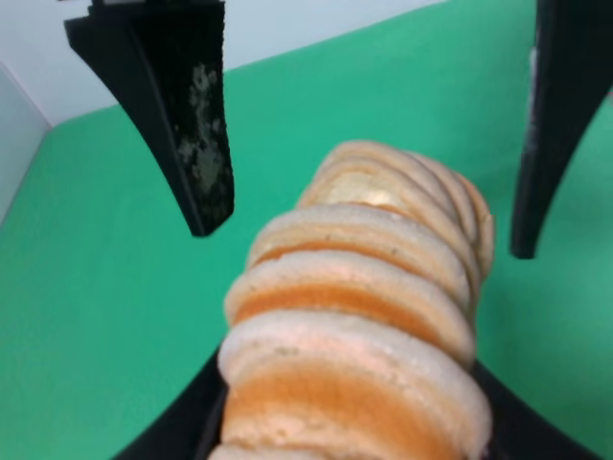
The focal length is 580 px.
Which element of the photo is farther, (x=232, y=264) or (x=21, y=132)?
(x=21, y=132)

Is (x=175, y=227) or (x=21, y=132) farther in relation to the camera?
(x=21, y=132)

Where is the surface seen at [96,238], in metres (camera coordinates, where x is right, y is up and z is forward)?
(-0.171, -0.009, 0.479)

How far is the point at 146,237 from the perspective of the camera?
46.0cm

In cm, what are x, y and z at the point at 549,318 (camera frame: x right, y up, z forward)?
(12.3, -4.6, 29.6)

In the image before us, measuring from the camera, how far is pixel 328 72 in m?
0.53

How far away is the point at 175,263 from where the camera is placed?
0.43 m

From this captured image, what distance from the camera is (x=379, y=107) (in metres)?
0.47

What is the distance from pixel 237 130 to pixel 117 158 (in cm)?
12.1

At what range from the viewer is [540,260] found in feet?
1.05

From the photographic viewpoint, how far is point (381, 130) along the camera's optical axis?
452 millimetres

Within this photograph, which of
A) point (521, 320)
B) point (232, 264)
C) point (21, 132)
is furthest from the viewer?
point (21, 132)

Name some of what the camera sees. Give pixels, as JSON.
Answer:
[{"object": "roll", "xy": [365, 312]}]

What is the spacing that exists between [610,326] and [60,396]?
1.060 feet

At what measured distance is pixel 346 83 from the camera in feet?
1.67

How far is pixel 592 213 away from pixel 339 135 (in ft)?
0.67

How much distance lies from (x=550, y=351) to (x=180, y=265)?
0.26 metres

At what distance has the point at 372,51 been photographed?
0.53 meters
